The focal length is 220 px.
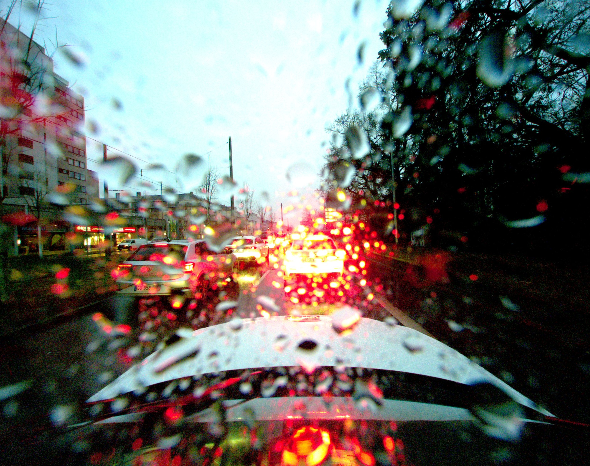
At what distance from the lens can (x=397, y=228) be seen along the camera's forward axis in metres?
12.2

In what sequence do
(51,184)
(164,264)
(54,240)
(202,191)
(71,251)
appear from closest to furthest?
(164,264)
(202,191)
(71,251)
(54,240)
(51,184)

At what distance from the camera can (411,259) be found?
9.19 m

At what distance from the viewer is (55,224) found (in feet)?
119

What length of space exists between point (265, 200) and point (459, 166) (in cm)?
2937

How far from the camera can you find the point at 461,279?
6.29 m

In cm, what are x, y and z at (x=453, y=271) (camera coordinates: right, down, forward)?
(469, 119, 672)

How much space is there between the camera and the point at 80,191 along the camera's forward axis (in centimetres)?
5042

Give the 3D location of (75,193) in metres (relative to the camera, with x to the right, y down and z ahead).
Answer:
(-49.20, -8.17, 48.51)

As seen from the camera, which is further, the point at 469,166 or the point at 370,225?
the point at 370,225

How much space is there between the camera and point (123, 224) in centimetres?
4530

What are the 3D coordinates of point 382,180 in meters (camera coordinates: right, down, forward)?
(5.70, -3.47, 15.11)

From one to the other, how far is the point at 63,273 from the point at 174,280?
912 centimetres

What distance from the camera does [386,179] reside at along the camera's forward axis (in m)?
14.5

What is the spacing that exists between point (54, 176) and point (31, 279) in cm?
5217

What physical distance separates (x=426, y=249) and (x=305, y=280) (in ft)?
16.3

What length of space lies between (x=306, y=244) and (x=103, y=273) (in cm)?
876

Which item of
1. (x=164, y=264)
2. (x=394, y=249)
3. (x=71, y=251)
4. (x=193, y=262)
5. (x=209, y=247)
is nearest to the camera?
(x=164, y=264)

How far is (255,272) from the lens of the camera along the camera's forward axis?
35.2 ft

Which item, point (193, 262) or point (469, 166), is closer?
point (193, 262)

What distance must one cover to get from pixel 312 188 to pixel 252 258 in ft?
87.4

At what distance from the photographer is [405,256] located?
9810 millimetres

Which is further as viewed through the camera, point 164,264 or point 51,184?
point 51,184
